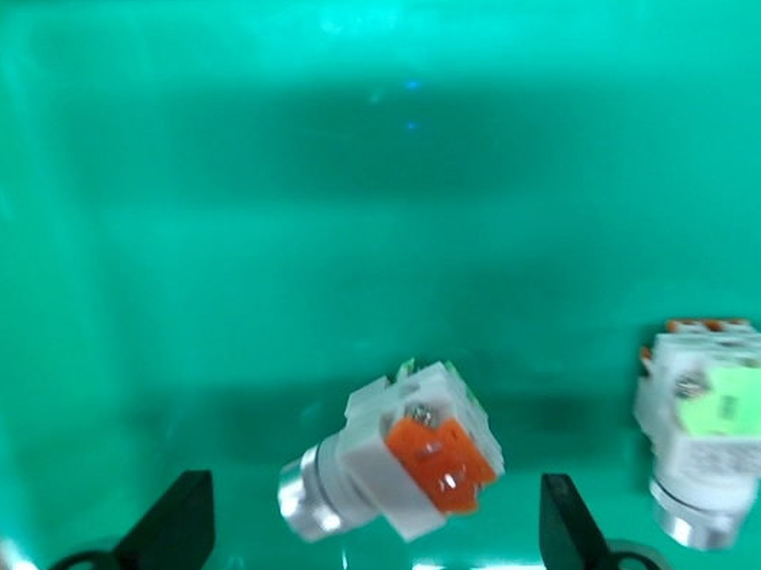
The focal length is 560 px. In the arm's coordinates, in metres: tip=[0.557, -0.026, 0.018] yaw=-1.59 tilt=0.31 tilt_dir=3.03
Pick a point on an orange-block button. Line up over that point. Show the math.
Orange-block button: pixel (397, 459)
Going straight down, the gripper lands at: (378, 485)
Offset right in the picture ~ 0.006 m
Offset up in the picture ~ 0.017 m
Picture right, in the arm's axes = (cos(yaw), sin(yaw)) = (cos(-1.59), sin(-1.59)) = (-0.019, -1.000)
Picture up, in the arm's axes = (-sin(yaw), cos(yaw)) = (1.000, -0.019)
Move = offset right * picture right + offset up * picture up = 0.006 * (-0.019, -1.000) + 0.017 * (1.000, -0.019) = (0.017, -0.006) m
New position = tip + move = (0.557, -0.026) + (0.017, -0.006) = (0.574, -0.032) m
Length of the move = sqrt(0.017**2 + (-0.006)**2) = 0.018 m
Lined up before moving (within 0.02 m)? 0.018 < 0.02, so yes
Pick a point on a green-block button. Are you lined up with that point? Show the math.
Green-block button: pixel (729, 428)
Going straight down, the gripper lands at: (378, 485)
Offset right in the picture ~ 0.094 m
Offset up in the picture ~ 0.025 m
Picture right, in the arm's axes = (cos(yaw), sin(yaw)) = (cos(-1.59), sin(-1.59)) = (-0.019, -1.000)
Picture up, in the arm's axes = (-sin(yaw), cos(yaw)) = (1.000, -0.019)
Move = offset right * picture right + offset up * picture up = 0.094 * (-0.019, -1.000) + 0.025 * (1.000, -0.019) = (0.023, -0.094) m
New position = tip + move = (0.557, -0.026) + (0.023, -0.094) = (0.580, -0.120) m
Length of the move = sqrt(0.023**2 + (-0.094)**2) = 0.097 m
Lined up (within 0.02 m)? 0.097 >= 0.02, so no
